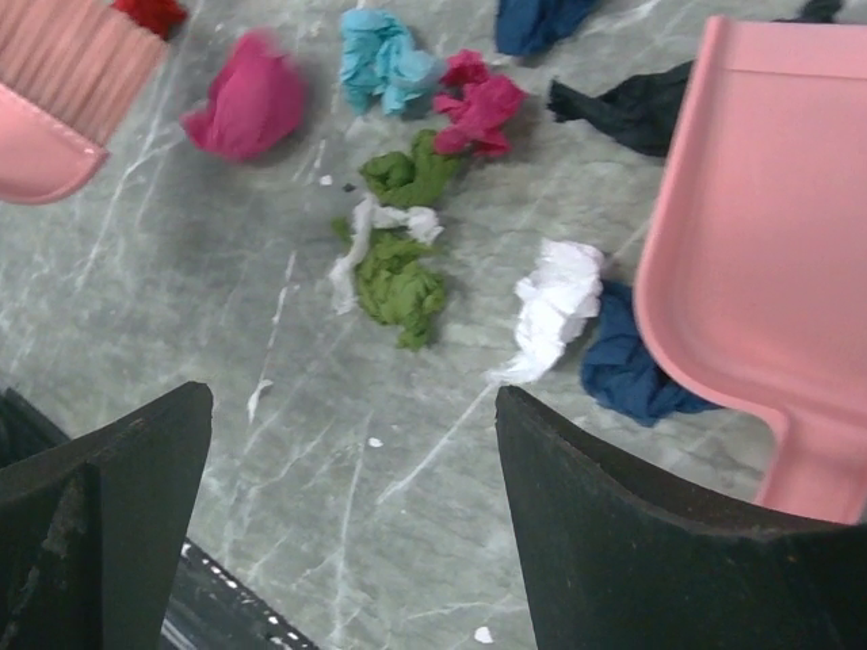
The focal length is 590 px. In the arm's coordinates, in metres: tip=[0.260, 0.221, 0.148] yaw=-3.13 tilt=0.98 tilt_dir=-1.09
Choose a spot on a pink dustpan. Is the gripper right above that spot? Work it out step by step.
Pink dustpan: pixel (787, 301)
Going straight down, the gripper lands at: (518, 357)
Gap right in the picture ≈ 0.093 m
Gap up in the picture ≈ 0.024 m
Picture right, in the arm's axes = (cos(yaw), sin(yaw)) = (cos(-3.13), sin(-3.13)) = (-1.000, -0.012)
Picture up, in the arm's axes = (-sin(yaw), cos(yaw)) = (0.012, -1.000)
Move = gap right × picture right + gap up × picture up = 0.093 × (-1.000, -0.012) + 0.024 × (0.012, -1.000) = (-0.093, -0.025) m
Goal = tip + move = (0.260, 0.221) + (-0.093, -0.025) = (0.167, 0.196) m
Distance to move = √((-0.093)² + (-0.025)²) = 0.096 m
Lined up (within 0.02 m)? 0.096 ≥ 0.02, so no
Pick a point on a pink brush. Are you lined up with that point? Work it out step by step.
Pink brush: pixel (10, 80)
Going straight down, the gripper lands at: (518, 357)
Gap right in the picture ≈ -0.232 m
Gap up in the picture ≈ 0.136 m
Picture right, in the arm's axes = (cos(yaw), sin(yaw)) = (cos(-3.13), sin(-3.13)) = (-1.000, -0.012)
Picture up, in the arm's axes = (-sin(yaw), cos(yaw)) = (0.012, -1.000)
Move = gap right × picture right + gap up × picture up = -0.232 × (-1.000, -0.012) + 0.136 × (0.012, -1.000) = (0.234, -0.133) m
Goal = tip + move = (0.260, 0.221) + (0.234, -0.133) = (0.494, 0.088) m
Distance to move = √(0.234² + (-0.133)²) = 0.269 m
Lined up (within 0.02 m)? 0.269 ≥ 0.02, so no
